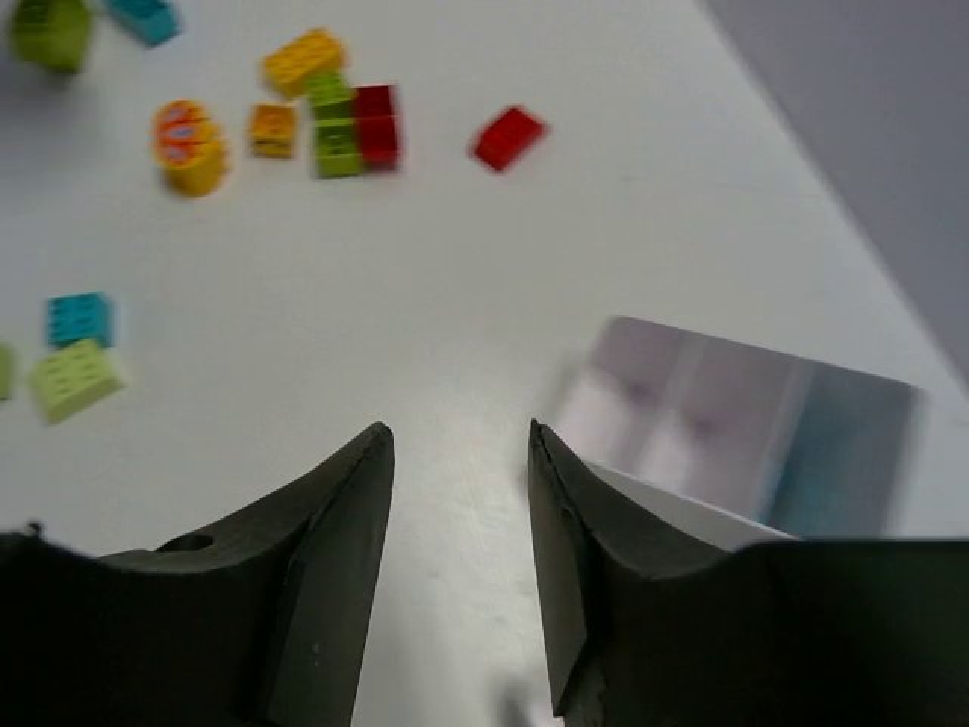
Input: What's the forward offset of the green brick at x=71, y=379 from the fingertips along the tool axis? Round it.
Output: 14 centimetres
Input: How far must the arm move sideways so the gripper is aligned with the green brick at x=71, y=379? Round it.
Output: left by 24 centimetres
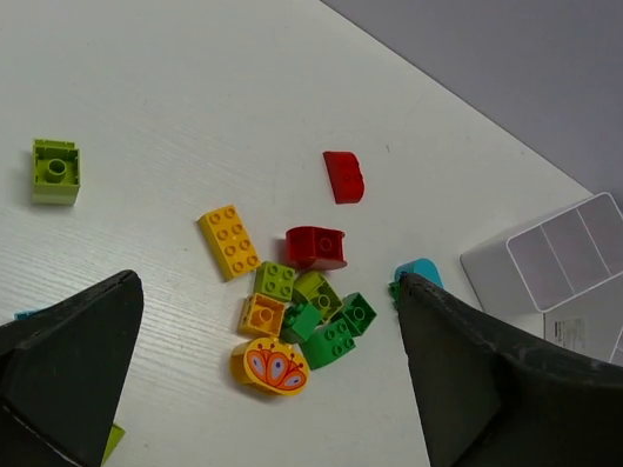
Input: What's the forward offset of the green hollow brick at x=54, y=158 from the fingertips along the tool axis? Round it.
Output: 18 centimetres
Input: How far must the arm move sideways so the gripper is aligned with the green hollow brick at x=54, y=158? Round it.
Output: left by 17 centimetres
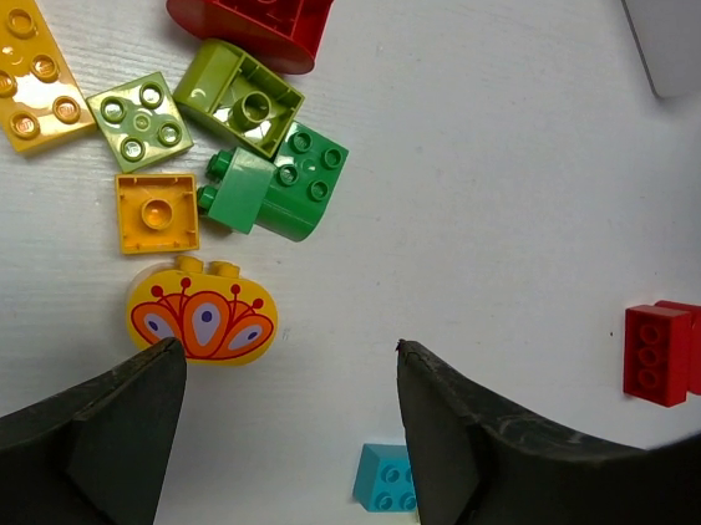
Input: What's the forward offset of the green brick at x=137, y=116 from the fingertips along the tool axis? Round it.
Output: 10 centimetres
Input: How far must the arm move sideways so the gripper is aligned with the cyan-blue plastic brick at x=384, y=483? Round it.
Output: right by 5 centimetres
